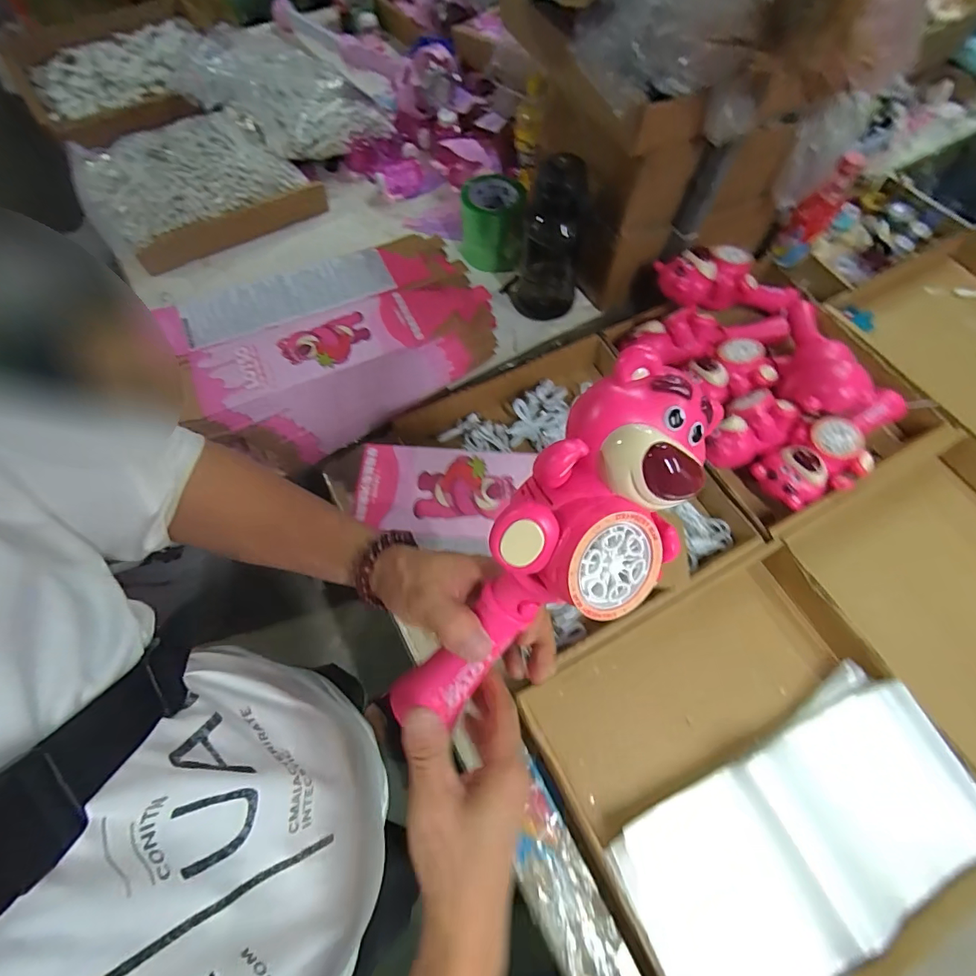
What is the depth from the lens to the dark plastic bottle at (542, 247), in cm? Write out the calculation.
Opposite edges: (569, 153), (535, 320)
Actual size across the line of sight ~ 25.4 cm
Apparent size = sqrt((569 - 535)**2 + (320 - 153)**2) = 170 px
Focal length ~ 470 px
Distance from the camera = focal length * actual size / apparent size = 470 * 25.4 / 170 = 70.2 cm
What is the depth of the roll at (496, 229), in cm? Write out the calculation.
Opposite edges: (493, 173), (492, 273)
Actual size across the line of sight ~ 17.4 cm
Apparent size = sqrt((493 - 492)**2 + (273 - 173)**2) = 100 px
Distance from the camera = focal length * actual size / apparent size = 470 * 17.4 / 100 = 81.8 cm
